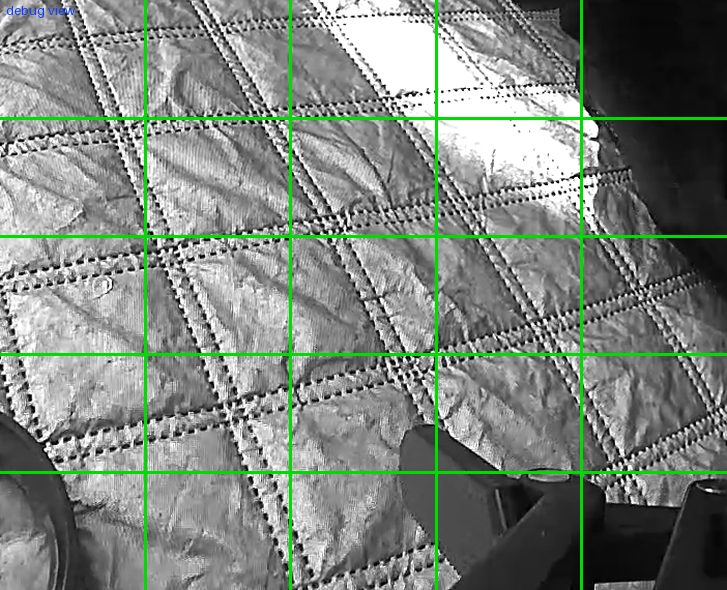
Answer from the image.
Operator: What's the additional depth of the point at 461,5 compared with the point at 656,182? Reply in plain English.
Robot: In this image, the point at 461,5 is behind the point at 656,182 by roughly 7.3 cm.
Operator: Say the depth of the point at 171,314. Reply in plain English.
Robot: The point at 171,314 appears at a camera distance of 20.0 cm.
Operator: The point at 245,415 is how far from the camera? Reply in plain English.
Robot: Measured from the camera, the point at 245,415 is 19.0 cm away.
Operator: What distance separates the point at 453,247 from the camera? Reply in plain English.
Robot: The camera's distance to the point at 453,247 comes out to 24.4 cm.
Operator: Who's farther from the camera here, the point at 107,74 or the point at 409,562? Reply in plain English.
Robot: Measured from the camera, the farther of the point at 107,74 and the point at 409,562 is the point at 107,74.
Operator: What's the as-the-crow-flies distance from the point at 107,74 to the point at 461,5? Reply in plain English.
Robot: Measured point to point, the point at 107,74 and the point at 461,5 are 17.1 cm apart.
